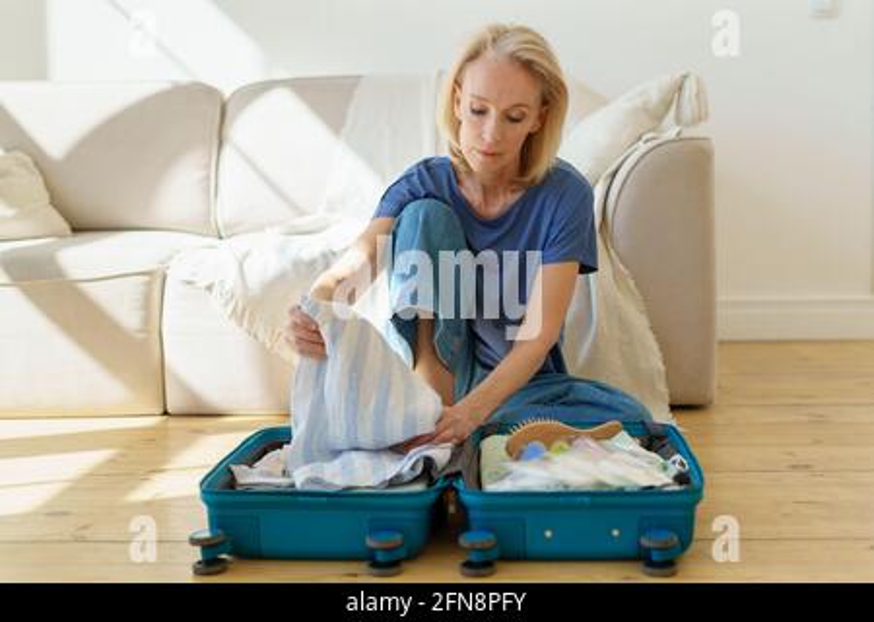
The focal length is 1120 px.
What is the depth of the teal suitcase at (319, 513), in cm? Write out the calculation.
Edge pixels: (199, 494), (450, 484)
Actual span ≈ 31.3 cm
Span in pixels = √((450 − 199)² + (494 − 484)²) = 251 px
Depth = focal length × actual span / span in pixels = 1120 × 31.3 / 251 = 139.7 cm
